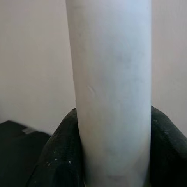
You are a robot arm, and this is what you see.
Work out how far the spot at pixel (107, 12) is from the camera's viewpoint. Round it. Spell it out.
two inches
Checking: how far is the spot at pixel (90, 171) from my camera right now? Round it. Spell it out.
three inches
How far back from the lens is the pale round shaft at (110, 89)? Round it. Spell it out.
two inches
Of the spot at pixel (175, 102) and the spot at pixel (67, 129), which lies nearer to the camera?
the spot at pixel (67, 129)
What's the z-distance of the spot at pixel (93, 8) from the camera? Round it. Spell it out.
two inches
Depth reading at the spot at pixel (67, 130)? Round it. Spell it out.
three inches
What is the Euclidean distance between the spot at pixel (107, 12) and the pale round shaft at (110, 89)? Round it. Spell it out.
one inch
